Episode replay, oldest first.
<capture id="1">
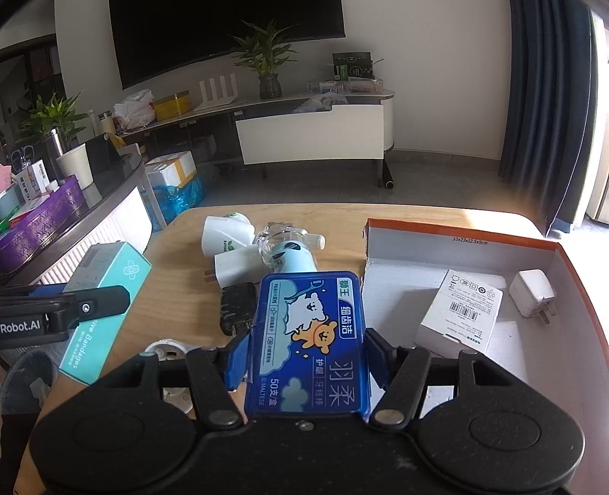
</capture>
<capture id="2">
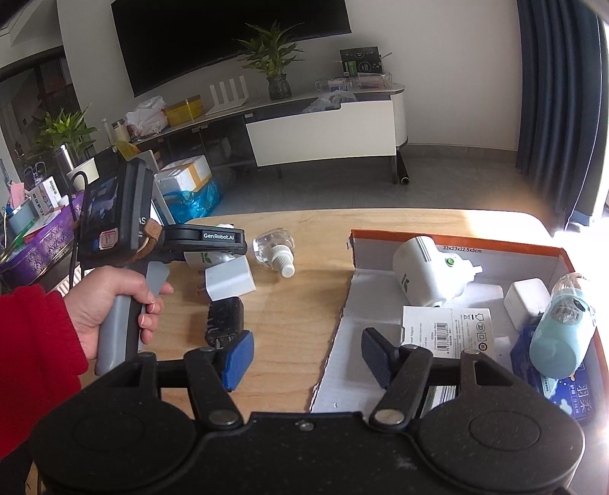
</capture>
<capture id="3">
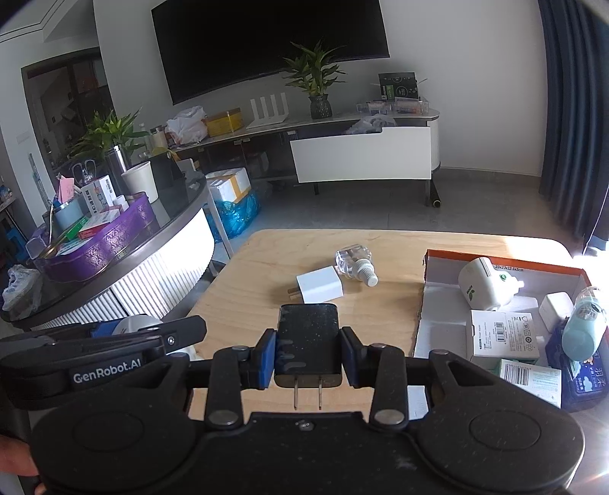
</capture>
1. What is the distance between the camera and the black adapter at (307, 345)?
0.124 m.
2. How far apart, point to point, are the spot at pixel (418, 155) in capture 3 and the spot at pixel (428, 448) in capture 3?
Approximately 1.164 m.
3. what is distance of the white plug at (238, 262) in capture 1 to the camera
0.281 m.
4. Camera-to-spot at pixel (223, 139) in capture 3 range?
Somewhere near 1.321 m.
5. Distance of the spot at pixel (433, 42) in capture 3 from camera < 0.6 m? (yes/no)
No.
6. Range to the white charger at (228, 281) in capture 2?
Its depth is about 0.286 m.
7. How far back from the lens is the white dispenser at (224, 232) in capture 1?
Around 0.298 m.
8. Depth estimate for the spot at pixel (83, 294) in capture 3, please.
Depth: 0.398 m.
